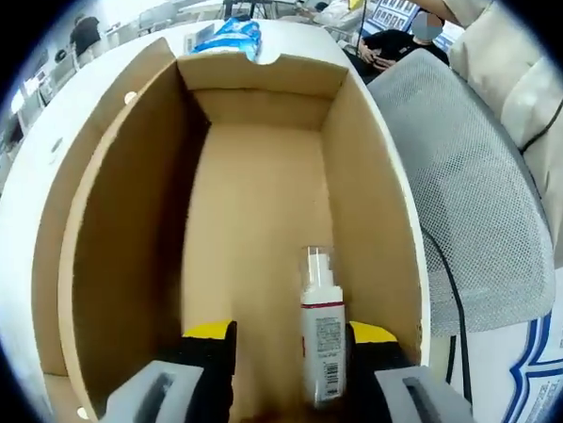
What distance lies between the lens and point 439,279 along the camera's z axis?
18.8cm

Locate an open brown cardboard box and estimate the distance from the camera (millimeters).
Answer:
(264, 203), 169 millimeters

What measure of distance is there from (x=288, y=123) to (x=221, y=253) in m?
0.15

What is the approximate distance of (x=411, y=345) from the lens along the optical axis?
6.0 centimetres

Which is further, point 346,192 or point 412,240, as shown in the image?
point 346,192

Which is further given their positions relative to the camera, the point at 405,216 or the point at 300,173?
the point at 300,173

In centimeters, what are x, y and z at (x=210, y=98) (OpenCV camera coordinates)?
(-6.9, -11.0, 16.1)

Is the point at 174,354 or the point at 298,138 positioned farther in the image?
the point at 298,138

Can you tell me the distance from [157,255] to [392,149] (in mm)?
168

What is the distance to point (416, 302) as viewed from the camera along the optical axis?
6.5cm

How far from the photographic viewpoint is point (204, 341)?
0.248 feet

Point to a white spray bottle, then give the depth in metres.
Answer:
(322,339), 0.105 metres

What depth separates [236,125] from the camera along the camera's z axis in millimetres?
198

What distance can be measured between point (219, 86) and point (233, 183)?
9.4 cm

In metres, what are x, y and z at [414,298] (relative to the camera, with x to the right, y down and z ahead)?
(0.059, 0.037, 0.067)

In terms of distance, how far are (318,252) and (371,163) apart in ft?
0.25

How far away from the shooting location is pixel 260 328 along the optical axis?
127mm

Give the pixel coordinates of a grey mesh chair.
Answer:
[471, 203]

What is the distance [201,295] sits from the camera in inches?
5.13

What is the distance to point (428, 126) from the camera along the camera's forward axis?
0.23 m
